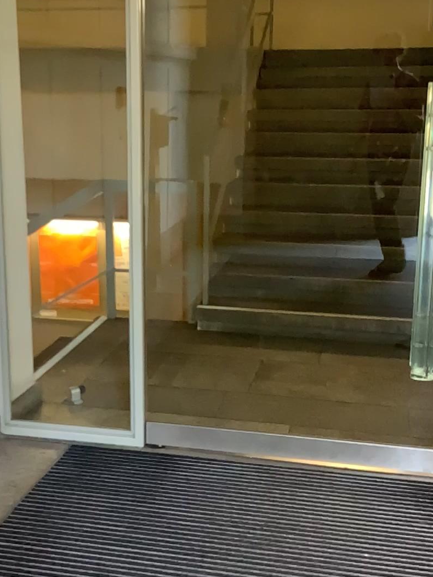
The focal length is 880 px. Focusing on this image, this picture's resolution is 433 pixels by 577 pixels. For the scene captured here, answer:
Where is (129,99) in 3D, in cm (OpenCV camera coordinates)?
(-34, -73, 340)

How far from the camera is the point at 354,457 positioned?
3.62 metres

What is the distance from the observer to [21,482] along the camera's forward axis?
3.41 m

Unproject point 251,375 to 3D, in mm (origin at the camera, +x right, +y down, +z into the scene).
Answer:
(189, 463, 4727)

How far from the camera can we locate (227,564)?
2878mm

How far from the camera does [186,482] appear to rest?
345cm

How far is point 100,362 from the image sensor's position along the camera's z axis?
4887mm

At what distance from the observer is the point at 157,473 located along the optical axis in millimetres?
3520

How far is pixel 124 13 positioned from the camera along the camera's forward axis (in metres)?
3.36

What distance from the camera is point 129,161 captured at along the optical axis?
11.4 feet

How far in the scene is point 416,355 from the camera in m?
3.48
